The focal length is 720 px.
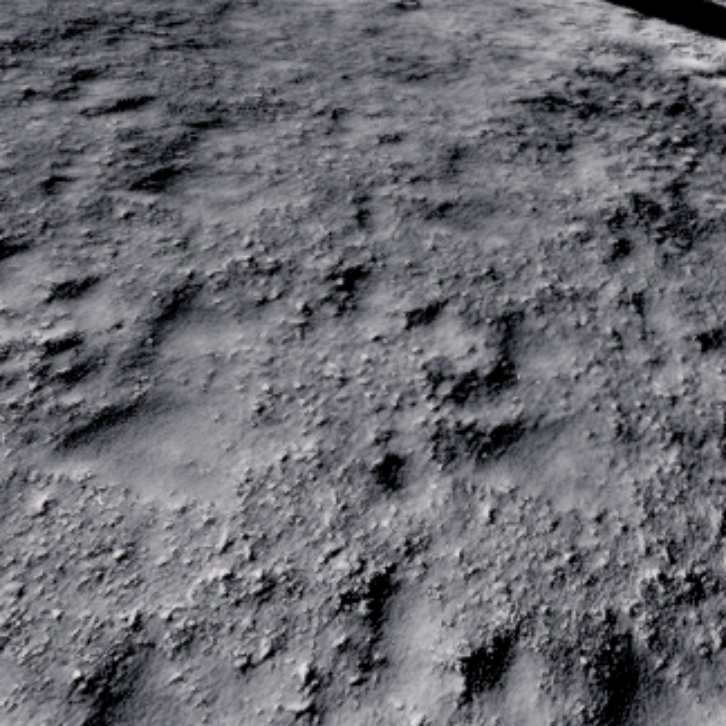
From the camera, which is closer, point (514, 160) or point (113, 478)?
point (113, 478)

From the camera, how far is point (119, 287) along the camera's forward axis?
8376 millimetres

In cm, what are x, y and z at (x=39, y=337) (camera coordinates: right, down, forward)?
(-341, -32, 773)

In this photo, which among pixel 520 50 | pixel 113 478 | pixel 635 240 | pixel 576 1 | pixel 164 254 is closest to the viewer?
pixel 113 478

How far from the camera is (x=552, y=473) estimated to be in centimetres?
776

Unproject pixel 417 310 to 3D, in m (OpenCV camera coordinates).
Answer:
(0.71, -0.71, 9.04)

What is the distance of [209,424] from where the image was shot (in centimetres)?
740

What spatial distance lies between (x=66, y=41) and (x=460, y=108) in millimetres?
6908

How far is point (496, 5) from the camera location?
17.3 metres

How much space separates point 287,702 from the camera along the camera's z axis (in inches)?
231

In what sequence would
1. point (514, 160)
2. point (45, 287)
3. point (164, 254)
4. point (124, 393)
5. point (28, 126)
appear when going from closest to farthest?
1. point (124, 393)
2. point (45, 287)
3. point (164, 254)
4. point (28, 126)
5. point (514, 160)

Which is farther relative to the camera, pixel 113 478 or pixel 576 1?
pixel 576 1

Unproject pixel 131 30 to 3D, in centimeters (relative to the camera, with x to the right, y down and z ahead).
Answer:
(-412, -596, 1231)

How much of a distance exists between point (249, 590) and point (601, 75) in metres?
13.7

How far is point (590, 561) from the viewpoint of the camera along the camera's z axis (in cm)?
714

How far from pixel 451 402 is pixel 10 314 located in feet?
16.1

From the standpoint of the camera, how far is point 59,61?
1121 cm

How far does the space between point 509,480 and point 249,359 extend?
3086 millimetres

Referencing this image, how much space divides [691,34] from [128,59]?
16.4 meters

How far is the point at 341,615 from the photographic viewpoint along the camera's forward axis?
6.38 metres

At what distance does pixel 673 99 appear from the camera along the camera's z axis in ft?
49.5

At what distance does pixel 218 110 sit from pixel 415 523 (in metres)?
7.47

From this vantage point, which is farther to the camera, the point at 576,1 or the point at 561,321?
the point at 576,1
